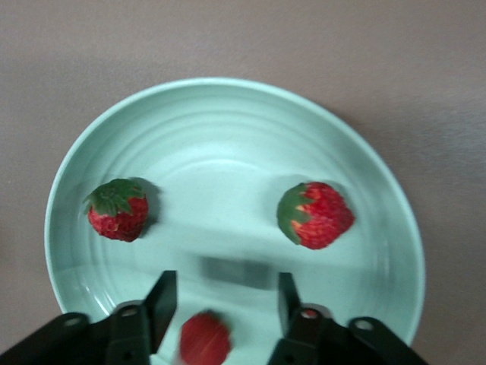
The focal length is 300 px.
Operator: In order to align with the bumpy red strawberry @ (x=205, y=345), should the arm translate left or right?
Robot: Left.
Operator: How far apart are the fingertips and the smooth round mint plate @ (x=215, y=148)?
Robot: Approx. 82 millimetres.
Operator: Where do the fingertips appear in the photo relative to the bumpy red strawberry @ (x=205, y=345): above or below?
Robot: Above.
